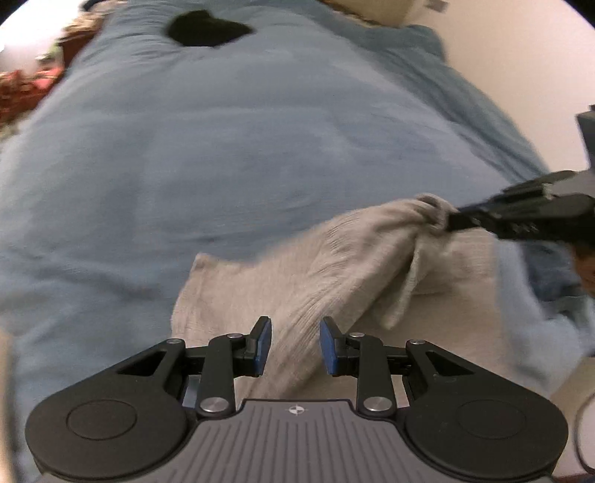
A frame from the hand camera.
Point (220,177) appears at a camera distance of 319 millimetres.
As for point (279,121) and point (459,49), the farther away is point (459,49).
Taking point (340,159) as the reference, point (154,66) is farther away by 65 millimetres.
